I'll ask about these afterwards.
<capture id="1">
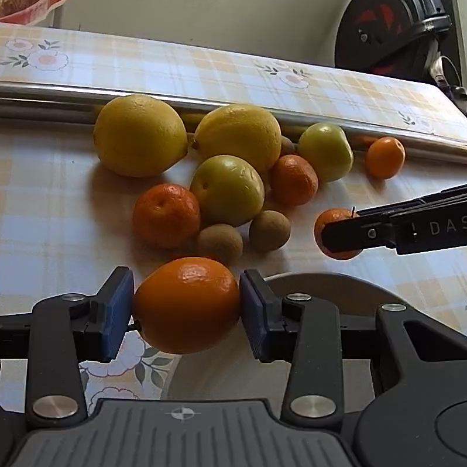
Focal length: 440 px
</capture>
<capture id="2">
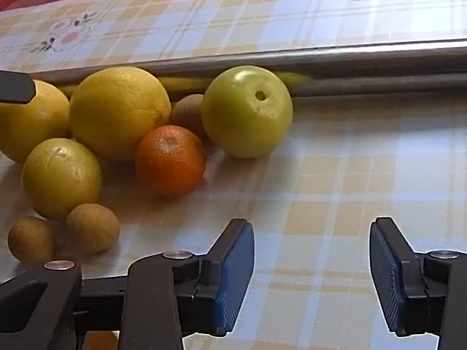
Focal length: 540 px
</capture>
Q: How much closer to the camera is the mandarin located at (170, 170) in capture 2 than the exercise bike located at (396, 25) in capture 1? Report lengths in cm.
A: 87.8 centimeters
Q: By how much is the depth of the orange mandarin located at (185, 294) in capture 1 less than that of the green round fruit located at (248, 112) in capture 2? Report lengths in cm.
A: 14.1 centimeters
